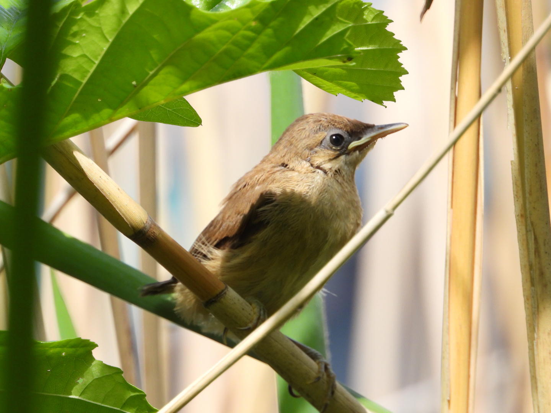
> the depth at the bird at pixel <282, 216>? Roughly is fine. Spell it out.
Twenty-one centimetres
